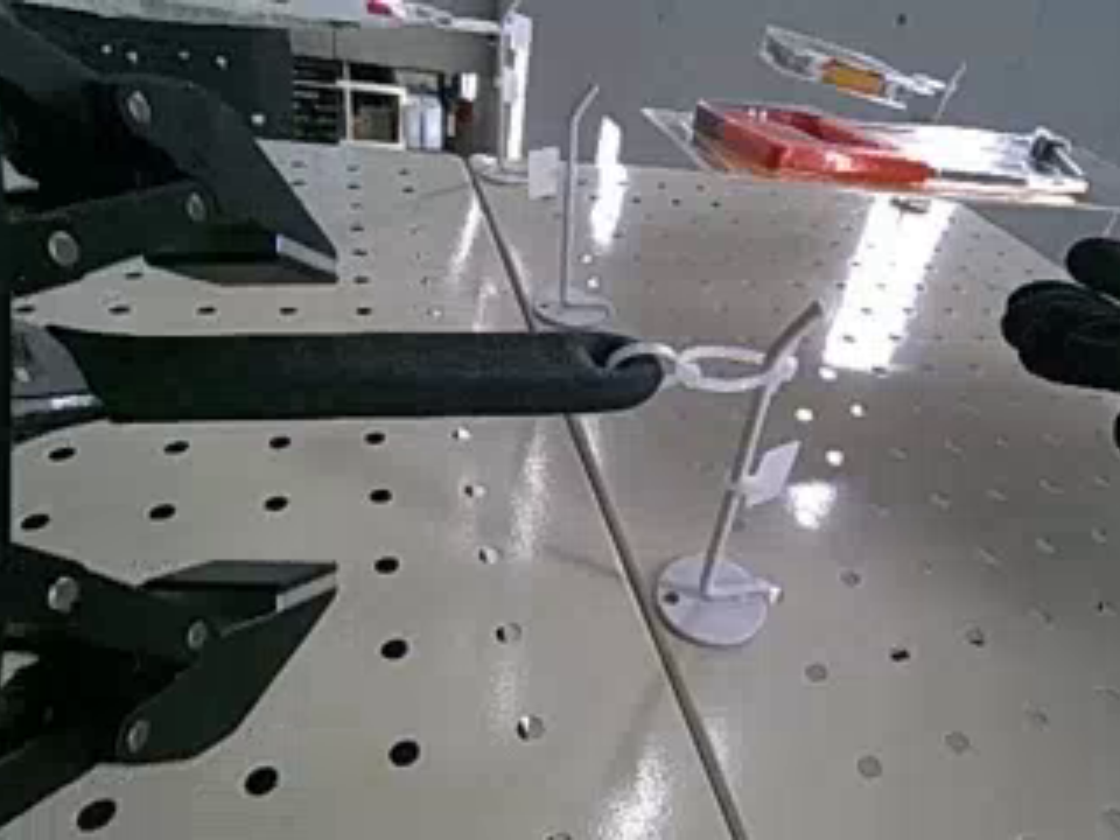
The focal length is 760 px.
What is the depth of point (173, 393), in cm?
11.8
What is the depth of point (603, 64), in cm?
336.6
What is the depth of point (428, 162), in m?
0.475
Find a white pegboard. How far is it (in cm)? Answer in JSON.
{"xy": [1069, 656], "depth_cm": 23.5}
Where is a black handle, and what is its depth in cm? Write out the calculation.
Position in the image: (358, 376)
Endpoints: (354, 414), (355, 333)
Apparent size = sqrt((355 - 354)^2 + (414 - 333)^2) = 81 px
Actual size: about 1.4 cm
Depth = focal length * actual size / apparent size = 760 * 1.4 / 81 = 13.1 cm
